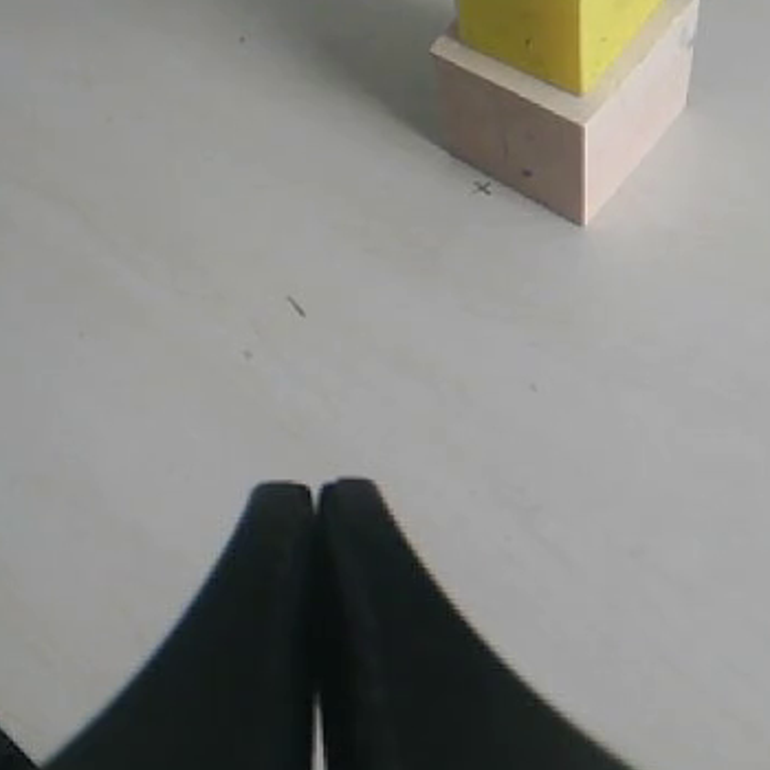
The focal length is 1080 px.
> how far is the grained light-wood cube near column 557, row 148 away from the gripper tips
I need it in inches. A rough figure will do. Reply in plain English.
14 inches away.
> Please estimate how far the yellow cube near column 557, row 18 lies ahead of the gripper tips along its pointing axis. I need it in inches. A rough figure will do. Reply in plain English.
Estimated 12 inches.
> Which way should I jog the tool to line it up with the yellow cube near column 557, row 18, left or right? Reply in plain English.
Confirmed: right.
